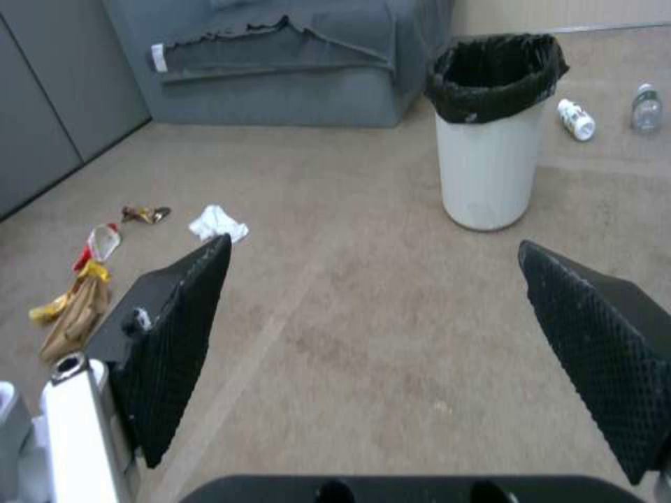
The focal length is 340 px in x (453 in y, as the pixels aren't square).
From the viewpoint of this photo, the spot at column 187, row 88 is 163 cm away.
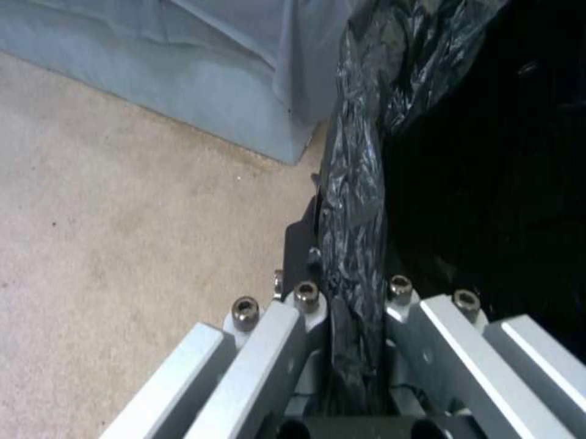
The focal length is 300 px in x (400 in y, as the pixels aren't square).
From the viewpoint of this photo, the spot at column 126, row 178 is 64 cm away.
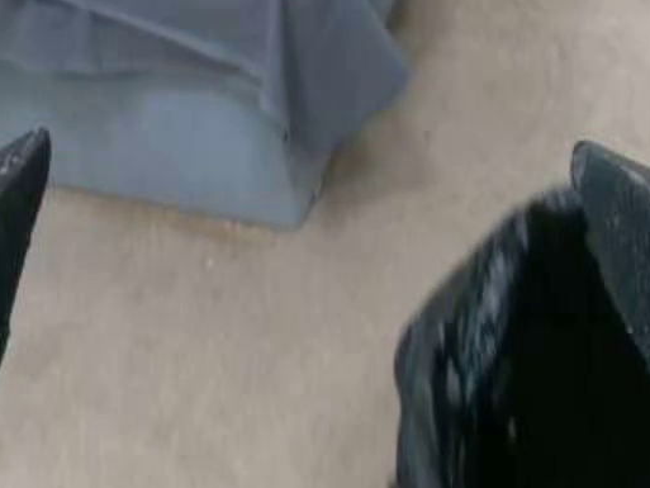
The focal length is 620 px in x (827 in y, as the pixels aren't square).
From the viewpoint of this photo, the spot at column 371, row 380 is 63 cm away.
